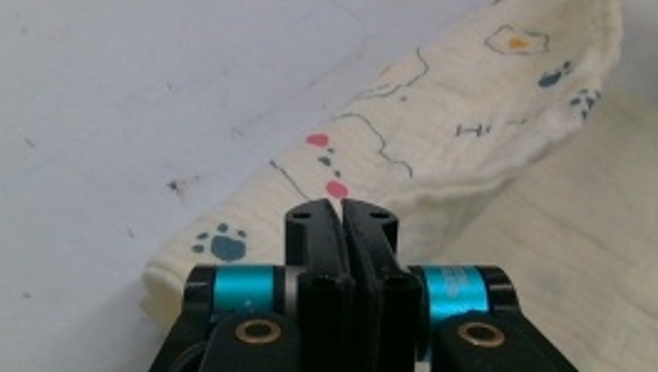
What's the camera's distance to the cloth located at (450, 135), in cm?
Its depth is about 20 cm.
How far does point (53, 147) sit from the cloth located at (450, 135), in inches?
Just about 6 in.
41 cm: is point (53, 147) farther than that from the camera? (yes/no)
No
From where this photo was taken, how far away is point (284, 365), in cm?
Looks like 6 cm.
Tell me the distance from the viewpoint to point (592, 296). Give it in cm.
Close to 22 cm.
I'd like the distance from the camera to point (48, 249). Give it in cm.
Close to 17 cm.
